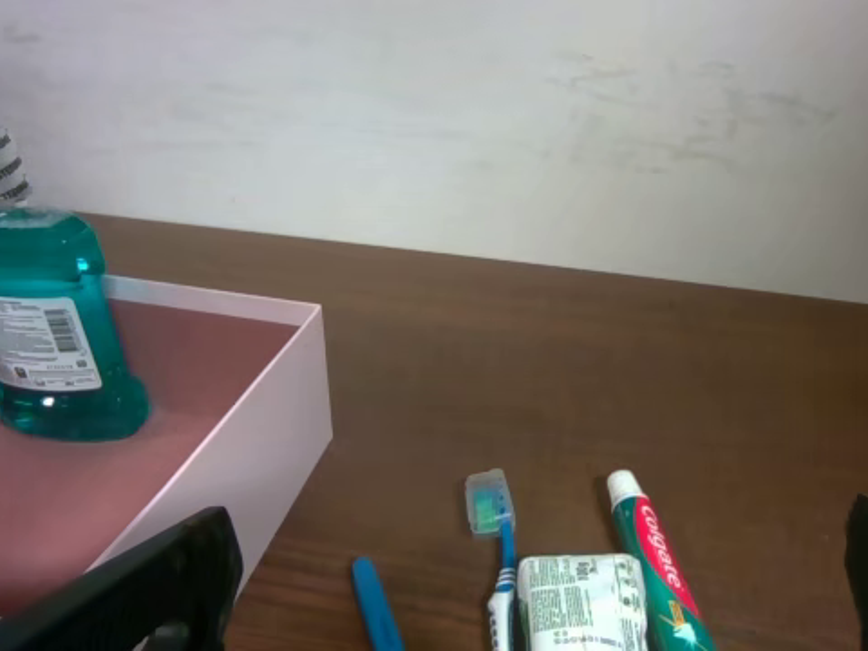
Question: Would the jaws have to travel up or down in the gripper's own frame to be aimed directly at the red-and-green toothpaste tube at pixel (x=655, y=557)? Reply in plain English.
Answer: In the end effector's frame, the vertical direction toward the red-and-green toothpaste tube at pixel (x=655, y=557) is down.

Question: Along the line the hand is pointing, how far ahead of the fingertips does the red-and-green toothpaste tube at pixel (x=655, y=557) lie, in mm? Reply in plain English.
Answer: Ignoring sideways offset, the red-and-green toothpaste tube at pixel (x=655, y=557) is ahead of the fingertips along the approach axis by 137 millimeters.

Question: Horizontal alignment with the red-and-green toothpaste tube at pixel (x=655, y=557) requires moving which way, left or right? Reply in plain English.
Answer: With respect to the fingers, the red-and-green toothpaste tube at pixel (x=655, y=557) is located on the right.

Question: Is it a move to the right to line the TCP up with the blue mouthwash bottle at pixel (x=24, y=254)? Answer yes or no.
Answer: no

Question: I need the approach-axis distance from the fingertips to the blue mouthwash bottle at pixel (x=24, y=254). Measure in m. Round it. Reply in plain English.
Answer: Depth-wise, along the approach, the blue mouthwash bottle at pixel (x=24, y=254) lies in front of the fingers by 0.19 meters.

